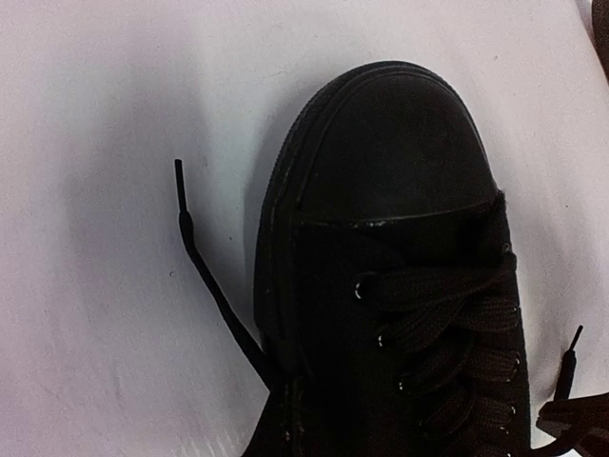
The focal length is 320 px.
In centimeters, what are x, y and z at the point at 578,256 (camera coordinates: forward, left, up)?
(14.9, -17.6, -2.1)

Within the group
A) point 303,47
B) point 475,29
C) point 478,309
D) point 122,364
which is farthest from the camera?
point 475,29

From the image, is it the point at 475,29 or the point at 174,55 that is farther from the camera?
the point at 475,29

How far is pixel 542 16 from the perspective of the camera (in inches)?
6.56

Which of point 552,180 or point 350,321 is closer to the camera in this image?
point 350,321

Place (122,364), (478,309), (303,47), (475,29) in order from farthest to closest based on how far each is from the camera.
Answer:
(475,29) > (303,47) > (122,364) > (478,309)

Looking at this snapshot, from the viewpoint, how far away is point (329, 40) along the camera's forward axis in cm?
12.6

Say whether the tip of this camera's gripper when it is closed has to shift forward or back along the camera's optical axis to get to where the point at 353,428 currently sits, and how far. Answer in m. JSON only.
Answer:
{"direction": "back", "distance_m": 0.020}

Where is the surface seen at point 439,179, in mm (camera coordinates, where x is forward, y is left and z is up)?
(89, -42, 13)

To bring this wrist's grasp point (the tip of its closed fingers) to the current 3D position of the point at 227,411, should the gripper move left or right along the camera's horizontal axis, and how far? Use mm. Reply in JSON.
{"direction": "left", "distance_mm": 26}

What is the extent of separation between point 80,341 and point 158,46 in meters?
0.120

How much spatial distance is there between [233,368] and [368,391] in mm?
54

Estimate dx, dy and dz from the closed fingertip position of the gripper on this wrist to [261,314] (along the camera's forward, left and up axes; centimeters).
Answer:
(0.3, 1.1, 2.4)

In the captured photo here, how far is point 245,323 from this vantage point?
0.110m

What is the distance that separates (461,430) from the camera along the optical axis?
68 mm

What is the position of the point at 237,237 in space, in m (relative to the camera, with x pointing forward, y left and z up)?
(0.112, 0.021, -0.005)

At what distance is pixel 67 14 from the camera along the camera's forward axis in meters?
0.104

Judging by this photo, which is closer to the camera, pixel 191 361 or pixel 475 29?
pixel 191 361

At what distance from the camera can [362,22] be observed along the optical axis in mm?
130

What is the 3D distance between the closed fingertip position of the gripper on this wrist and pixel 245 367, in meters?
0.024

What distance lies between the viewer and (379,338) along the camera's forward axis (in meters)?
0.077

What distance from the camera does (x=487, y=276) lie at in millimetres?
79

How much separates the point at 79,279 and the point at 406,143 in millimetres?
121

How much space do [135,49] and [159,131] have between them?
41 millimetres

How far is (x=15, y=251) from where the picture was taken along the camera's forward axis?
94 mm

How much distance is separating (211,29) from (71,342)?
13.6 cm

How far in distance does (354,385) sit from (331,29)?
13.8cm
